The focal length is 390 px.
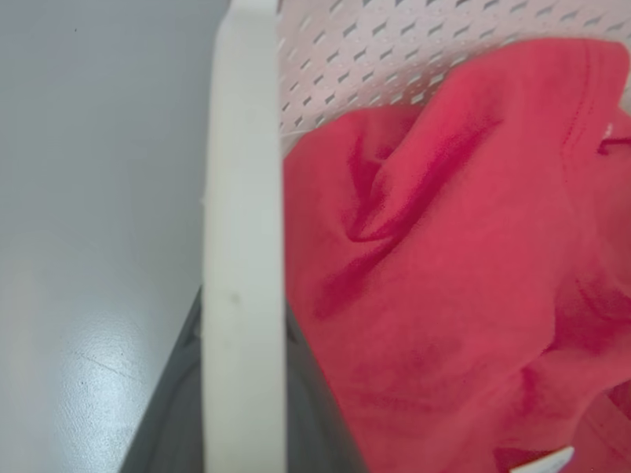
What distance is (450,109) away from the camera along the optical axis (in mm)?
156

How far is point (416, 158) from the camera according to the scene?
15.2 cm

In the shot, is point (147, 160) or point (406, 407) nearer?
point (406, 407)

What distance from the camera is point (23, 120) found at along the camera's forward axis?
180 millimetres

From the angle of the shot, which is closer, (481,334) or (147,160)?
(481,334)

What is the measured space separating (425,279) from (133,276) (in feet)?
0.476

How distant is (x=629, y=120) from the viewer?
186mm

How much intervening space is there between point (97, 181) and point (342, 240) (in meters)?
0.140

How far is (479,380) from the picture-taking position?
141 millimetres

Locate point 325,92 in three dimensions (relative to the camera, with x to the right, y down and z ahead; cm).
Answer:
(0.4, -6.3, 16.8)

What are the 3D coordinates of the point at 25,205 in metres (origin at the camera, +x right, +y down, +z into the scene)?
(-0.155, -0.016, 0.178)

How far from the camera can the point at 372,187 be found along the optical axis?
151 millimetres

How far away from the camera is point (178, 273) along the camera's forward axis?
19.8cm

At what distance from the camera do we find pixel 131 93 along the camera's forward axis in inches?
7.87

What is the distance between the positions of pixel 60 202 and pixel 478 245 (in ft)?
0.655

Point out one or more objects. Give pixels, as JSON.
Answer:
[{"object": "white handle", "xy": [242, 154]}]

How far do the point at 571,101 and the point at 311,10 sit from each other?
106mm
